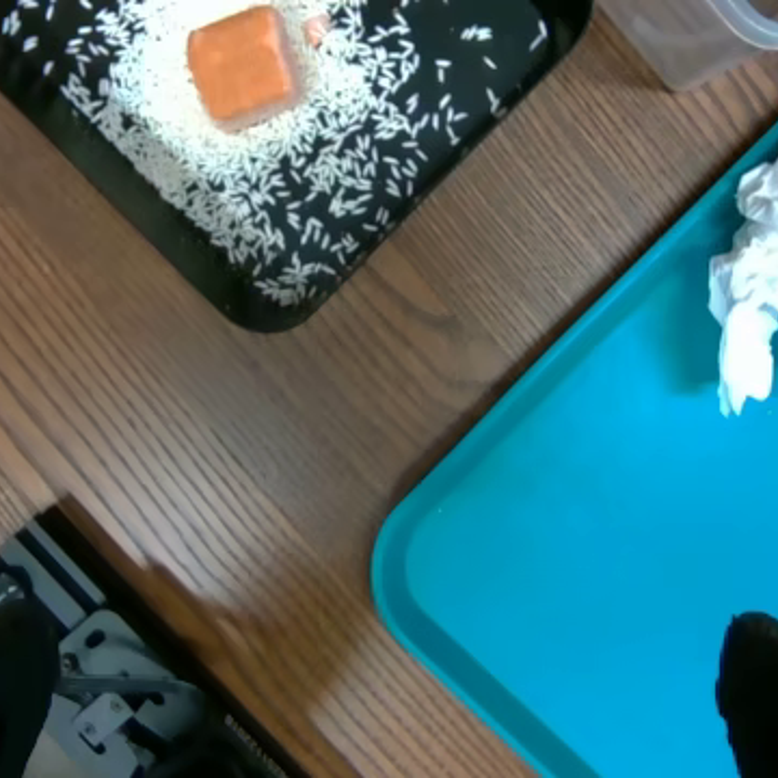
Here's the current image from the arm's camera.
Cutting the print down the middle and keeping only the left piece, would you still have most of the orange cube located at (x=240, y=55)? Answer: yes
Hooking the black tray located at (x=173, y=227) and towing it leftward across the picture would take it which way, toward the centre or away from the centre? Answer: away from the centre
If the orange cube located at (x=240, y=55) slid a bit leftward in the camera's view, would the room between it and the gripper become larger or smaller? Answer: larger
